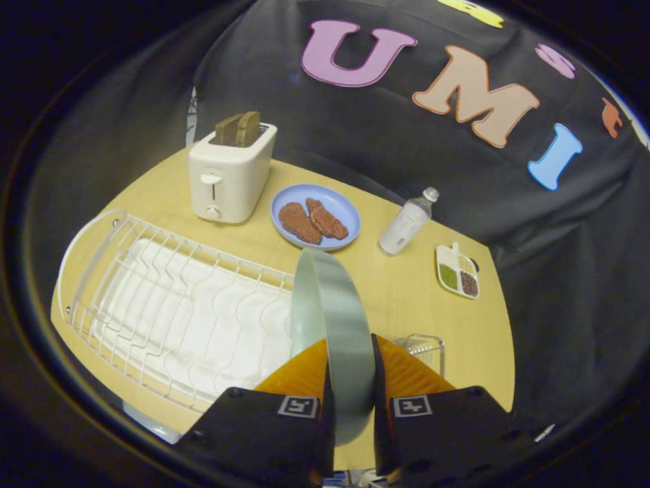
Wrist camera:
camera to the plate at (333, 318) distance pls
A: 16.9 centimetres B: 25.8 centimetres C: 11.0 centimetres
C
the depth at pixel (342, 375)?
A: 12.4 centimetres B: 8.6 centimetres C: 17.9 centimetres D: 6.0 centimetres
B
Looking at this photo, is the dish rack at (177, 305) or pixel (340, 330) farther from where the picture was taken?
A: pixel (340, 330) B: the dish rack at (177, 305)
B
Depth to pixel (333, 306), please.
A: 11.7 centimetres B: 41.0 centimetres C: 21.9 centimetres D: 76.7 centimetres
A
